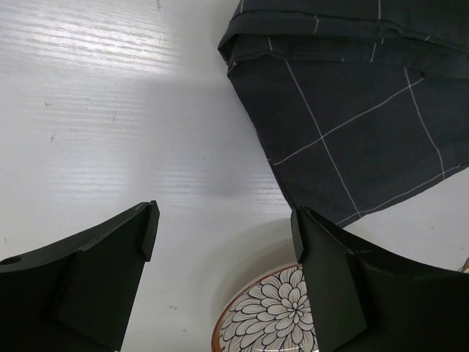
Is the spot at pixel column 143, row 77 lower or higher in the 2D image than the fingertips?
higher

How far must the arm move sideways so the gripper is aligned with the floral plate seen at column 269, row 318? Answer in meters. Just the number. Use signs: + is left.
-0.047

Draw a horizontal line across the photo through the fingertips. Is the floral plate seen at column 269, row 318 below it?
yes

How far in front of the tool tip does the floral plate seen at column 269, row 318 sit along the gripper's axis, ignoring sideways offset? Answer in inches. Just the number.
0.2

